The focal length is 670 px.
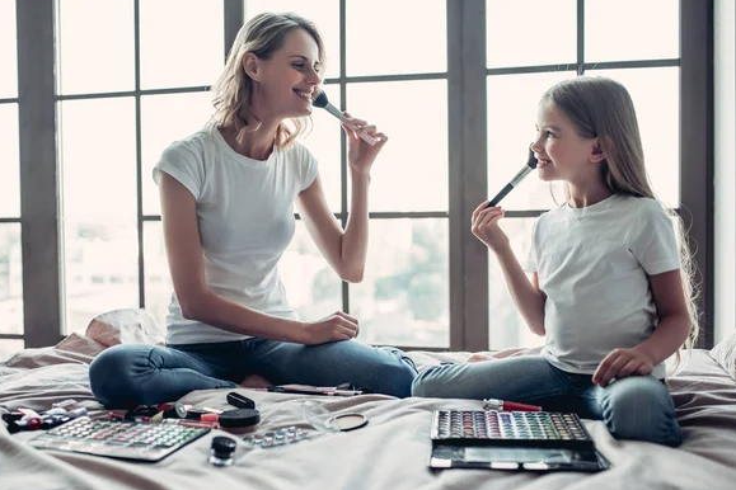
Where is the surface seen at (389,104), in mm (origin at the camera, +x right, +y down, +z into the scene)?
(65, -425, 2018)

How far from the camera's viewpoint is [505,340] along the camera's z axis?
1986 millimetres

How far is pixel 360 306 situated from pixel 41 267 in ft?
3.59

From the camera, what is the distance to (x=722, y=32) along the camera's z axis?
1711 mm

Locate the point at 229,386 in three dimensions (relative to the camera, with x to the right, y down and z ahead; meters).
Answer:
(-0.27, 0.27, 1.29)

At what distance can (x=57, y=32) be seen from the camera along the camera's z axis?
2.26 metres

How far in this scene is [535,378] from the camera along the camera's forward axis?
3.99 ft

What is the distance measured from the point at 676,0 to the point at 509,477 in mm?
1562

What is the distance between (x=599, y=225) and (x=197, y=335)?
0.83m

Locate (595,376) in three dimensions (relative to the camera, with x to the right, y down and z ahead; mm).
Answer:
(356, 206, 1043)

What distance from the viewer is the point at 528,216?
6.29 feet

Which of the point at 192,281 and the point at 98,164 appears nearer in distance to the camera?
the point at 192,281

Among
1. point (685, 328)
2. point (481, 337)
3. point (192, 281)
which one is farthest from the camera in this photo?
point (481, 337)

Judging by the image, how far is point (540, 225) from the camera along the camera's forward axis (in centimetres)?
137

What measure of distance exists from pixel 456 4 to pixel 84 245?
56.8 inches

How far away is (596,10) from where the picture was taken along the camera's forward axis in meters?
1.86

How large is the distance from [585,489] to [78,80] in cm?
213

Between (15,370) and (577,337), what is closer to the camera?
(577,337)

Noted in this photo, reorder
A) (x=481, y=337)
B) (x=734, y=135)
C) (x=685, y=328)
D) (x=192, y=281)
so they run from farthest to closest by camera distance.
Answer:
1. (x=481, y=337)
2. (x=734, y=135)
3. (x=192, y=281)
4. (x=685, y=328)

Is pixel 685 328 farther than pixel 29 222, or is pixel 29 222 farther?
pixel 29 222

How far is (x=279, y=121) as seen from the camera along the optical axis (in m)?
1.53

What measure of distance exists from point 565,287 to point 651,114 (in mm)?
861

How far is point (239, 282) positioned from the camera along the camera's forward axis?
1446mm
